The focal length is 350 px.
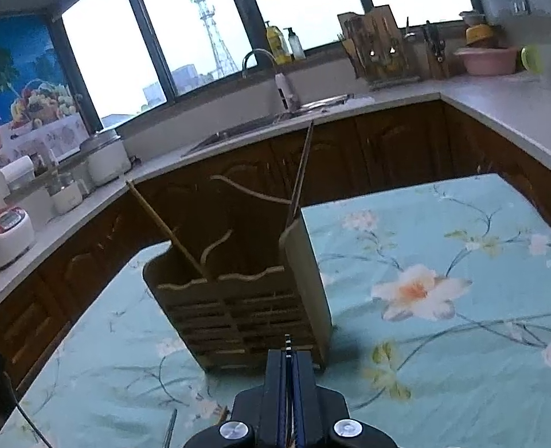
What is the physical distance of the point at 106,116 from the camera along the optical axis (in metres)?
2.31

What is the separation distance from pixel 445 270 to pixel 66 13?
288.4 centimetres

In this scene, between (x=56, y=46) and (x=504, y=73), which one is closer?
(x=504, y=73)

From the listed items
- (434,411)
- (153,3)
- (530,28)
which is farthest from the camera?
(153,3)

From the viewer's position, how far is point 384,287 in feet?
1.28

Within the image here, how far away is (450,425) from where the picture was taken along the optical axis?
0.21 m

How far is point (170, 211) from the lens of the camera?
1.67 metres

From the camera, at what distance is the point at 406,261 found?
1.369 ft

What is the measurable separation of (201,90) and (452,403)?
2.12 metres

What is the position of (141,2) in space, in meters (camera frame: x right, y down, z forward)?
(-0.893, -1.520, 1.921)

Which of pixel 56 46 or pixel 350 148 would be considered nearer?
pixel 350 148

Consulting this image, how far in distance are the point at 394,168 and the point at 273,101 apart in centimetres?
86.6

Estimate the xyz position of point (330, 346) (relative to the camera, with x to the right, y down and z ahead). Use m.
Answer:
(0.055, 0.122, 0.336)

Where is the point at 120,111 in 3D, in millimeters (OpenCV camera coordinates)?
(-1103, -831, 2280)

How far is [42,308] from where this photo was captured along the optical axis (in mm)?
1020

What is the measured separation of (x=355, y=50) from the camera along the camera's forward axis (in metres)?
1.59

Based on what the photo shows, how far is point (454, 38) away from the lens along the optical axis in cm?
156.2

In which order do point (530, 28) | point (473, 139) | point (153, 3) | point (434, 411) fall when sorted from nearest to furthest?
point (434, 411) < point (473, 139) < point (530, 28) < point (153, 3)

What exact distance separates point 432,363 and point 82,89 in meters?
2.71

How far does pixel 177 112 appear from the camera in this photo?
208.5 centimetres

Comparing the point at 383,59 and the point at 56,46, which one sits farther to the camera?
the point at 56,46

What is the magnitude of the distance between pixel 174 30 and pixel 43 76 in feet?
3.10

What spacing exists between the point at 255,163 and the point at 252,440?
57.92 inches
